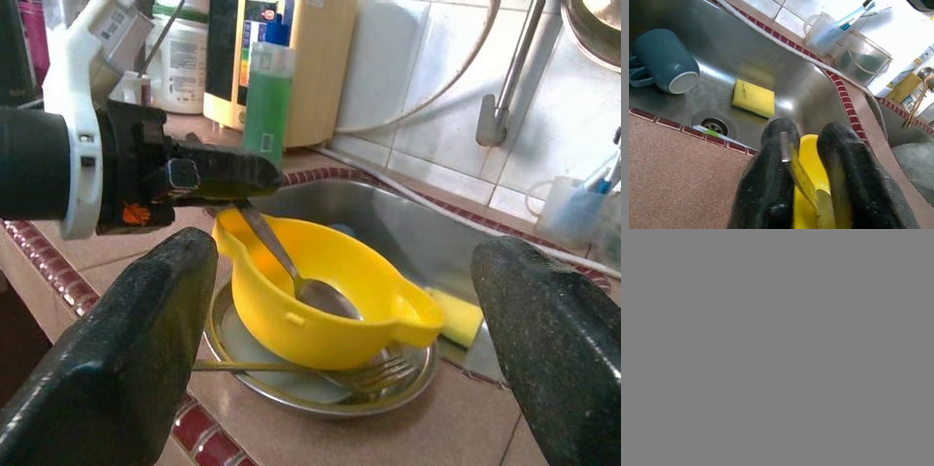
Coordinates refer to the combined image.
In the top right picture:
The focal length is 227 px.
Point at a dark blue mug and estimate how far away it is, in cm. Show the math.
Location: (665, 60)
Edge pixels: (633, 85), (685, 48)
Size in the image = √((685 − 633)² + (85 − 48)²) = 64 px
True size ≈ 10.5 cm
Distance from the camera = focal length × true size / size in the image = 227 × 10.5 / 64 = 37.2 cm
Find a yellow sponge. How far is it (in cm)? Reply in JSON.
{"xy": [753, 98], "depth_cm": 50.7}
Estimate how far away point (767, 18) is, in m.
0.519
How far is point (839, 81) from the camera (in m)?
0.512
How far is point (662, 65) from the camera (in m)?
0.374
